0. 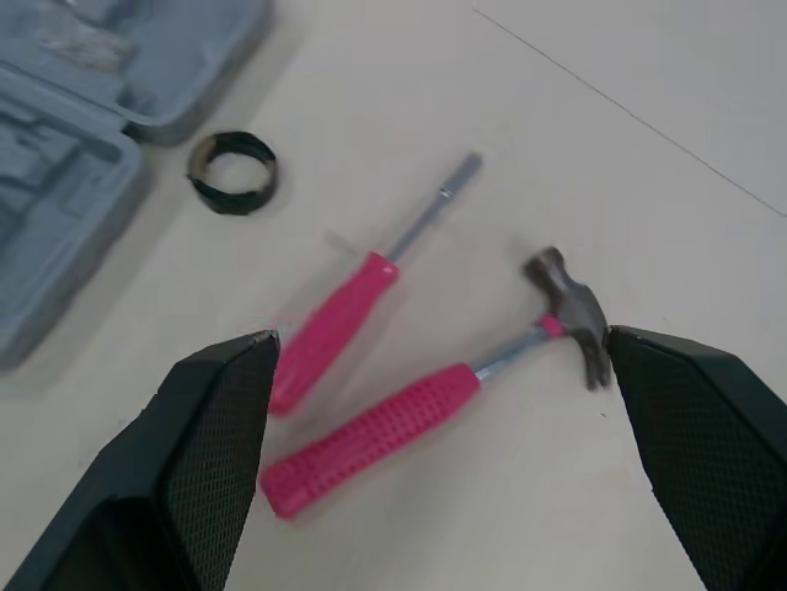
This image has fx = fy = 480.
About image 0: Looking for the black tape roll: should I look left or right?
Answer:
left
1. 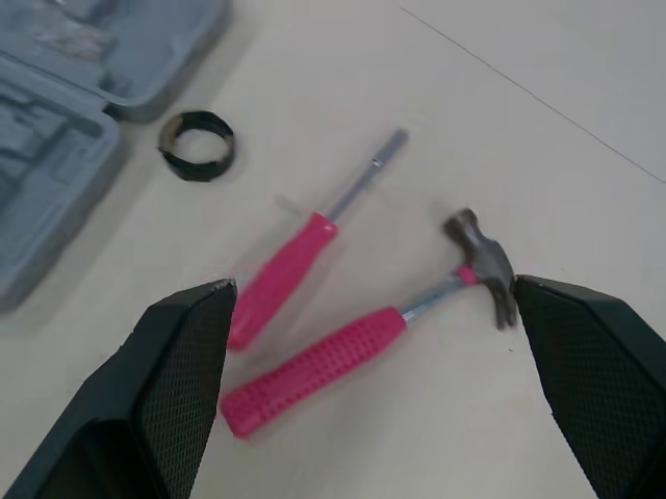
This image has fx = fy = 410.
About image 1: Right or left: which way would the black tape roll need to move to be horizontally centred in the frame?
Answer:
right
